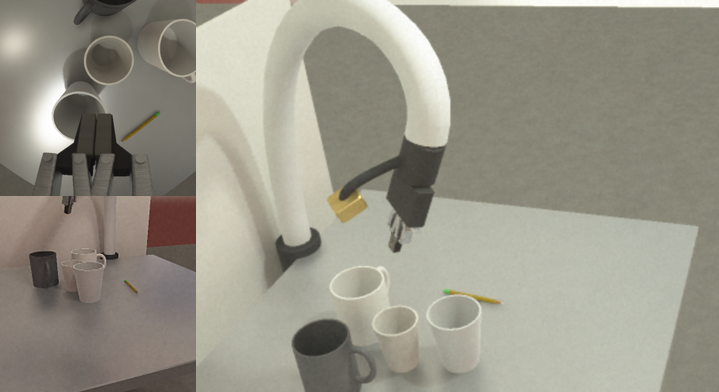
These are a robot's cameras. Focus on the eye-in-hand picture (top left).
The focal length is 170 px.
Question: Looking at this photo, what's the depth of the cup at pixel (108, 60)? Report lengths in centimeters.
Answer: 31.0 centimeters, roughly.

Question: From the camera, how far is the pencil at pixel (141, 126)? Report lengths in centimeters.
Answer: It's about 36.6 centimeters away.

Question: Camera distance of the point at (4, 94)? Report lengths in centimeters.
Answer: Depth: 32.1 centimeters.

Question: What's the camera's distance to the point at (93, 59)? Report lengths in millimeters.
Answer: 307 millimeters or so.

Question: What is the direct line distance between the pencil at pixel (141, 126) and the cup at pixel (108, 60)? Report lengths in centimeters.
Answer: Somewhere around 16.6 centimeters.

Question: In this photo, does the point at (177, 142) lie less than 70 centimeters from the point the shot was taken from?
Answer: Yes.

